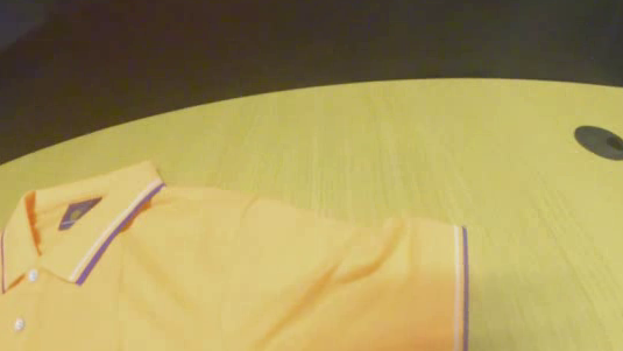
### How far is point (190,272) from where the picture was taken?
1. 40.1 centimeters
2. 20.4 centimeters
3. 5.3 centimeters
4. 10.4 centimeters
2.

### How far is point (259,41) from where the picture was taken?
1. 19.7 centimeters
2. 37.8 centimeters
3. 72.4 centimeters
2.

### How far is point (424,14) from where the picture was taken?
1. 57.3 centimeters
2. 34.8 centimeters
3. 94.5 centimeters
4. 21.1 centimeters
2.

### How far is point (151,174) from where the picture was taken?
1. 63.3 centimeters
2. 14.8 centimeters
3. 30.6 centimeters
3.

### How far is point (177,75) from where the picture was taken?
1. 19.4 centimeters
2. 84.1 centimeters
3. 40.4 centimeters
3.

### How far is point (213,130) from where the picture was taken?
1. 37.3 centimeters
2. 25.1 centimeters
1.

